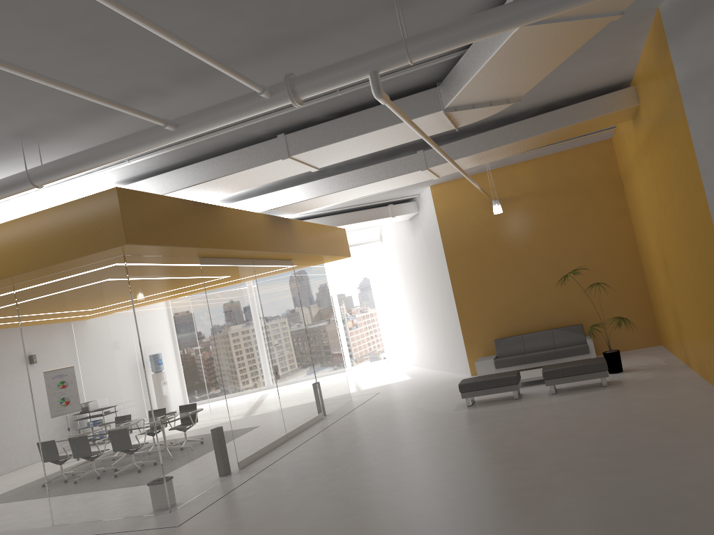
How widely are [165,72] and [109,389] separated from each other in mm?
4283

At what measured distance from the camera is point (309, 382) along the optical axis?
1231cm

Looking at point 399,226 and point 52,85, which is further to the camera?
point 399,226

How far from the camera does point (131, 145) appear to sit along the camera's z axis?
20.0 feet

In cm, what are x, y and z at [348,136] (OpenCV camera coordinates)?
(-11, -165, 774)

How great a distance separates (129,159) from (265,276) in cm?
399

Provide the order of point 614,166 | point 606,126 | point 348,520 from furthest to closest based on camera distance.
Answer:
point 614,166 → point 606,126 → point 348,520

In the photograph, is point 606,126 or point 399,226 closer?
point 606,126

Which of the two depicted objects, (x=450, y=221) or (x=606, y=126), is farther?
(x=450, y=221)

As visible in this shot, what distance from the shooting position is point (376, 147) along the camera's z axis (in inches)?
332

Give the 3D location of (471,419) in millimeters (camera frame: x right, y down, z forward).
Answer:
(1746, 2333, 9468)

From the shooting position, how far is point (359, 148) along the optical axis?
27.2 feet

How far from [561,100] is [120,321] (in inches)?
281

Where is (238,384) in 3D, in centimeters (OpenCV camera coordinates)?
(-188, 186, 981)

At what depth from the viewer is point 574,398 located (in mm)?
9421

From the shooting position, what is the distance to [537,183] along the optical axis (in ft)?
44.9

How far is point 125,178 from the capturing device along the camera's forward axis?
8840 millimetres

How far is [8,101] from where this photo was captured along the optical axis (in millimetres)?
5670

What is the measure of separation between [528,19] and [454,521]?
4.27 meters

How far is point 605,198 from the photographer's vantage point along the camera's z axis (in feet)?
43.5

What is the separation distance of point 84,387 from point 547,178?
33.4 ft

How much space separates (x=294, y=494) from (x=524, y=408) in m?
3.97

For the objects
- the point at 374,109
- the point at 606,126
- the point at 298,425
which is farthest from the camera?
the point at 298,425
